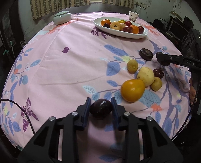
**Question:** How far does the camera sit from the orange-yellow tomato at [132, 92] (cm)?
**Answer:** 10.6cm

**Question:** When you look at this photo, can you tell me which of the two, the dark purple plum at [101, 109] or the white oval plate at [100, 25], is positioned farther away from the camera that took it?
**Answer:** the white oval plate

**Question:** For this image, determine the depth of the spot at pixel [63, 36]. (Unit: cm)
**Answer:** 24.9cm

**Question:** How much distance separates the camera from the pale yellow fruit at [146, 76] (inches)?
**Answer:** 4.9in

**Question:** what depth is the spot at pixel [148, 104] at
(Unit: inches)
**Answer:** 4.7in

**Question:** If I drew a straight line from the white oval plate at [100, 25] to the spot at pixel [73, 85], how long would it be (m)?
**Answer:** 0.224m

